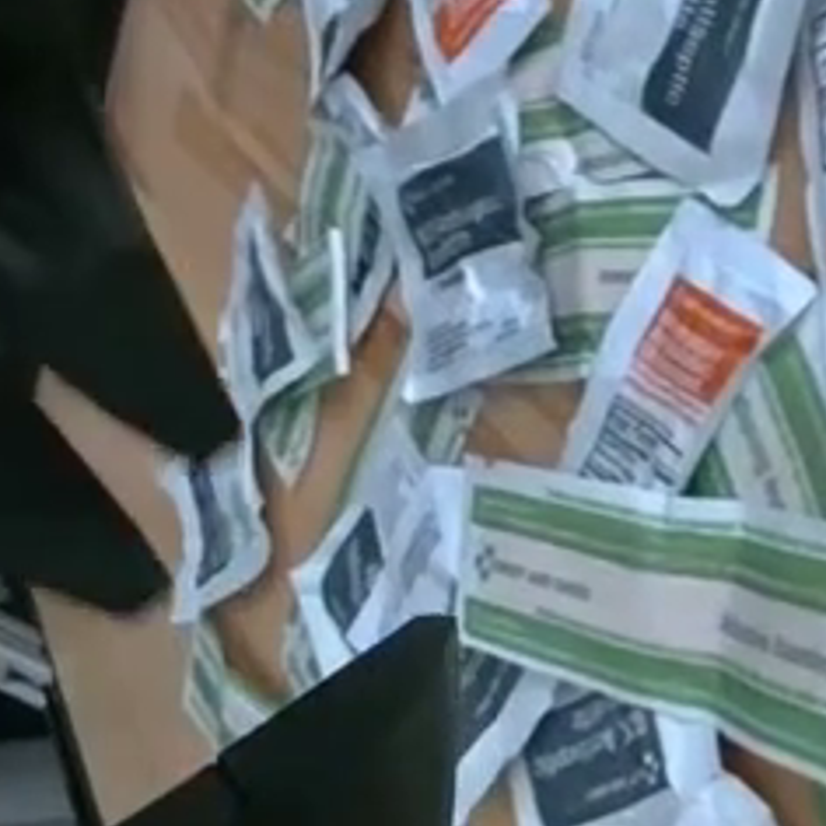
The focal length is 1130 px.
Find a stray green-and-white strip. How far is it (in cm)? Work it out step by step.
Position in the image: (687, 603)
Endpoints: (656, 708), (699, 503)
Span in pixels = sqrt((699 - 656)^2 + (708 - 503)^2) = 209 px
Physical span ≈ 3.2 cm
Distance from the camera = focal length * physical span / span in pixels = 1130 * 3.2 / 209 = 17.3 cm
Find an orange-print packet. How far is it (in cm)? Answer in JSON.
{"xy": [477, 1], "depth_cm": 22.6}
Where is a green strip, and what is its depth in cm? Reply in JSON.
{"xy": [673, 677], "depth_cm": 17.2}
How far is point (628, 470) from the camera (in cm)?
18.5
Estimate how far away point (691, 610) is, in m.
0.170
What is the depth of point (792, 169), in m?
0.165
